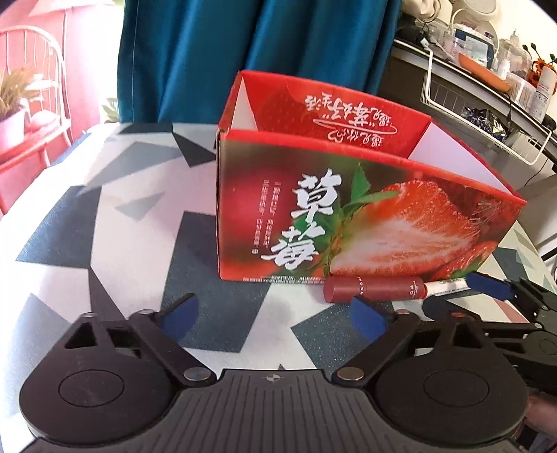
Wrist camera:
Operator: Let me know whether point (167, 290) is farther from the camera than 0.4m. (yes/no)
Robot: No
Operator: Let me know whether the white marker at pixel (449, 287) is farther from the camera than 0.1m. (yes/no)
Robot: Yes
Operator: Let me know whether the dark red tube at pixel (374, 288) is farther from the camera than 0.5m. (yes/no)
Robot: No
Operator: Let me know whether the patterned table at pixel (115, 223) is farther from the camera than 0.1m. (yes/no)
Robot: Yes
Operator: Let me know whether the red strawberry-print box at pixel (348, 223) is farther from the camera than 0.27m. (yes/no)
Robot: No
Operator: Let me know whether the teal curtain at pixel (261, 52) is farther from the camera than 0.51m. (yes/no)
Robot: No
